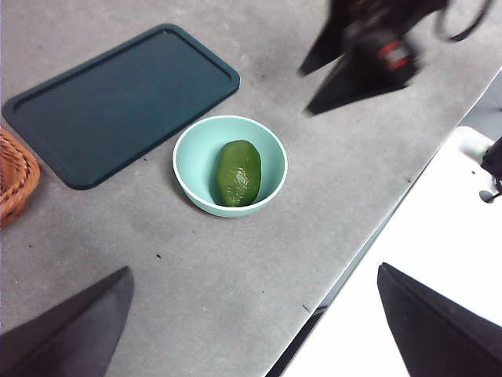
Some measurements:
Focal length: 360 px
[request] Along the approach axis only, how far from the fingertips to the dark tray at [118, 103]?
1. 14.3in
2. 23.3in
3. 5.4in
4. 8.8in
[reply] 1
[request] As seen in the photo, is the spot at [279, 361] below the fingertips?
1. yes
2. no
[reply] 1
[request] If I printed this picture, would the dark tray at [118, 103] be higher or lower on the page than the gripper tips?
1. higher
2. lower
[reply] 1
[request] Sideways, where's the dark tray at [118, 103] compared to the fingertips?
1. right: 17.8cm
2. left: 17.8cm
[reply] 2
